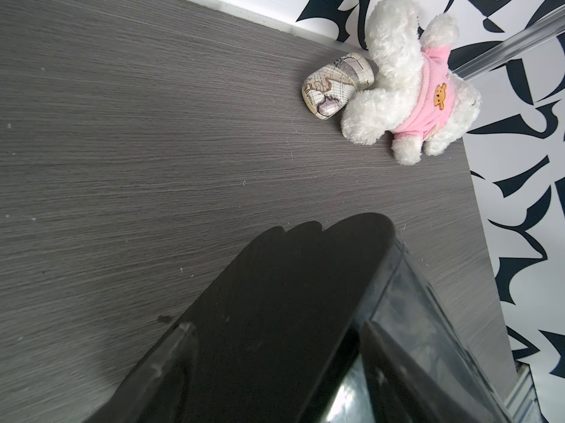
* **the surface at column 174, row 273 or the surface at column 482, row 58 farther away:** the surface at column 482, row 58
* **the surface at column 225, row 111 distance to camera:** 28.4cm
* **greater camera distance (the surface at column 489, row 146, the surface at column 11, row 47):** the surface at column 489, row 146
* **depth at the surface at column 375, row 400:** 7.8cm
